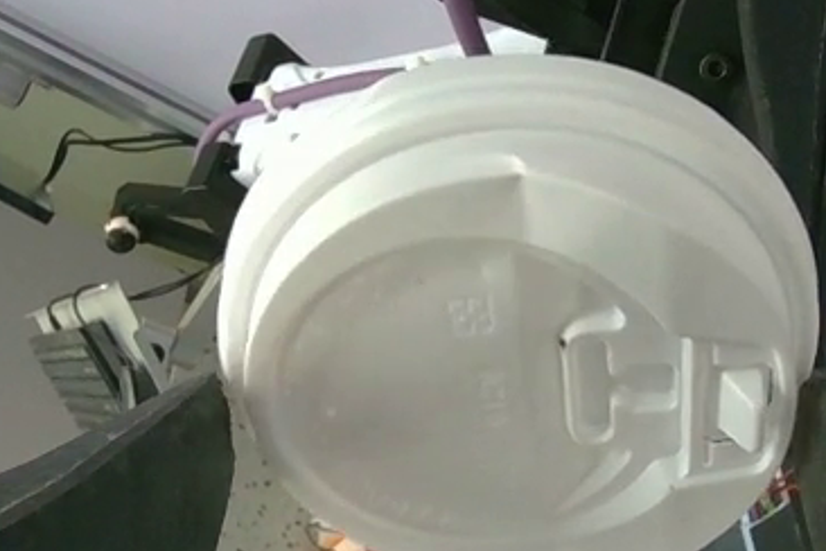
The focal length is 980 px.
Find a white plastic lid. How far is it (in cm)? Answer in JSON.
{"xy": [517, 337], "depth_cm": 12.7}
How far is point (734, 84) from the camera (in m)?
0.204
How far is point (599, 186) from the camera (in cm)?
11.5
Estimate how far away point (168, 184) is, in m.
1.461
